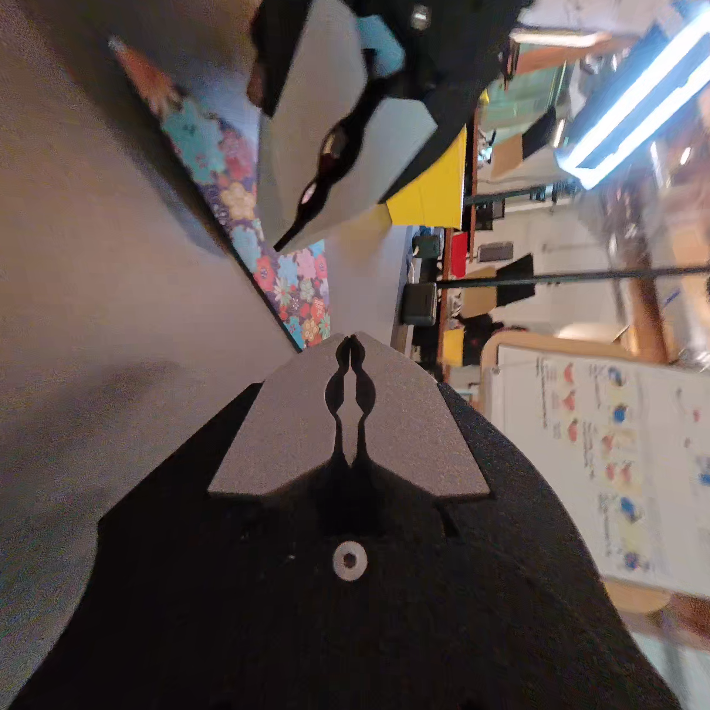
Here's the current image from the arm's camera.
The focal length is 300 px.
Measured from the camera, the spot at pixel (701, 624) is 2.77 m away.
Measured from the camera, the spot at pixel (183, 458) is 0.07 m away.
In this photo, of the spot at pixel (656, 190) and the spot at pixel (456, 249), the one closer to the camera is the spot at pixel (456, 249).
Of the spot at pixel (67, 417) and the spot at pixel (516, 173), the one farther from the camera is the spot at pixel (516, 173).
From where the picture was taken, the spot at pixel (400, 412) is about 0.09 m away.
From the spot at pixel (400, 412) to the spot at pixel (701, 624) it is 4.86 m.
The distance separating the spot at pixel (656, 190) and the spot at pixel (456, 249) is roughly 2.80 m.
